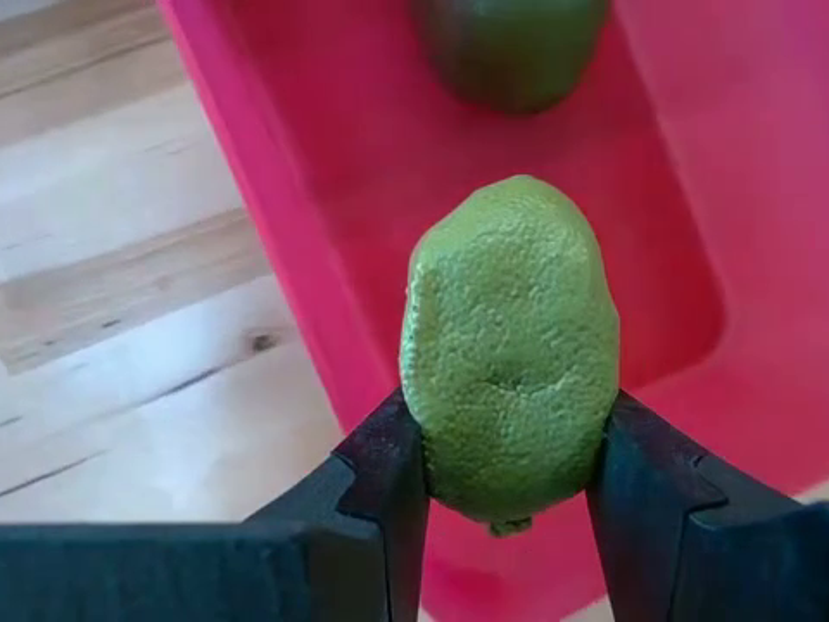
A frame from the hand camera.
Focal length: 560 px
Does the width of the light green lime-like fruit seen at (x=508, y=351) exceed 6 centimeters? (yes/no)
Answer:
no
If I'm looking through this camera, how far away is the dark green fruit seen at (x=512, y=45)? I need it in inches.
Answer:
5.4 inches
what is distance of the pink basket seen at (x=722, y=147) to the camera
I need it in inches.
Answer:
7.0 inches
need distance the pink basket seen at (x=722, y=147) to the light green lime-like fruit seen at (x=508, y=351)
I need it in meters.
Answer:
0.134 meters
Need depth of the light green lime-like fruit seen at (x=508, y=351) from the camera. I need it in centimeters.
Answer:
8.8 centimeters
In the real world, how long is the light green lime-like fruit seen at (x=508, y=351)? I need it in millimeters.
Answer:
60 millimeters
